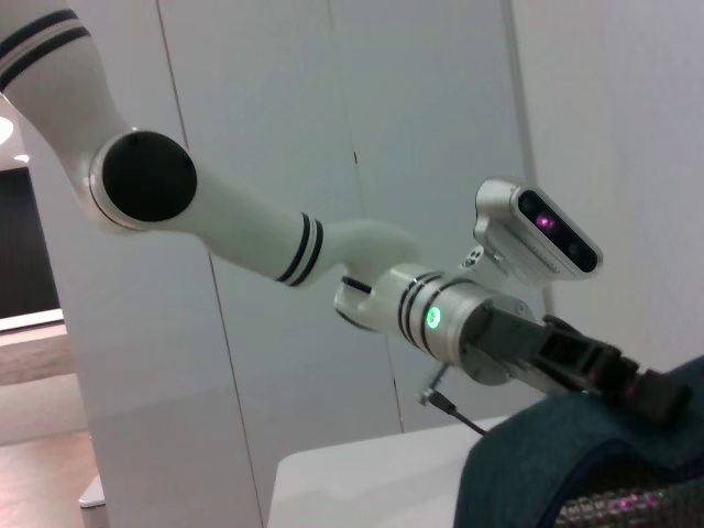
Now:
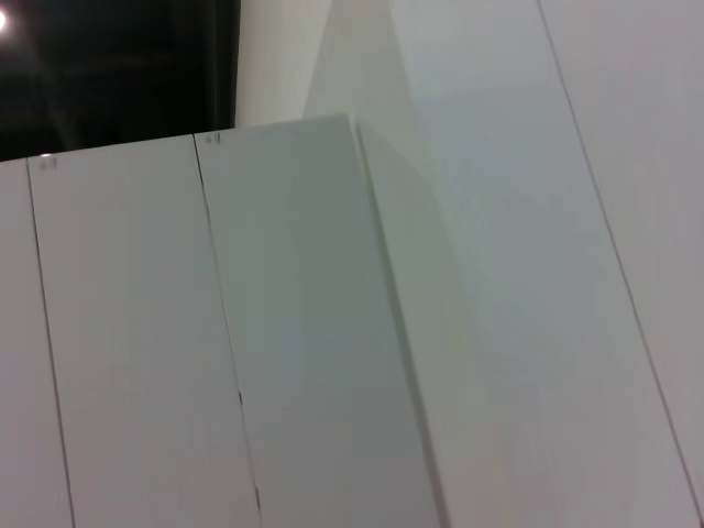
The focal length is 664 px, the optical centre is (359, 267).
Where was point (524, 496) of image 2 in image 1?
[636, 235]
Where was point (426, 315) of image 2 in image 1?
[550, 62]
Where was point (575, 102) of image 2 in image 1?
out of view
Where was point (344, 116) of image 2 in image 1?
out of view
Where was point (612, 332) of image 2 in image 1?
out of view
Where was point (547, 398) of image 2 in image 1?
[680, 136]
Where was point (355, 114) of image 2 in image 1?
out of view
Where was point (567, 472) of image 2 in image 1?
[689, 208]
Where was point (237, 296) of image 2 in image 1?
[351, 43]
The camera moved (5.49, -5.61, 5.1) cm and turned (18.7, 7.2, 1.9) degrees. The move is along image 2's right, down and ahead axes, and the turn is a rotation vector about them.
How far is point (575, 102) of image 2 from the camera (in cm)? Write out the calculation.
Match in image 1: out of view, so can't triangulate
Estimated depth ≈ 71.5 cm
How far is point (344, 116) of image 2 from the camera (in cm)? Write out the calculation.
Match in image 1: out of view, so can't triangulate
Estimated depth ≈ 156.7 cm
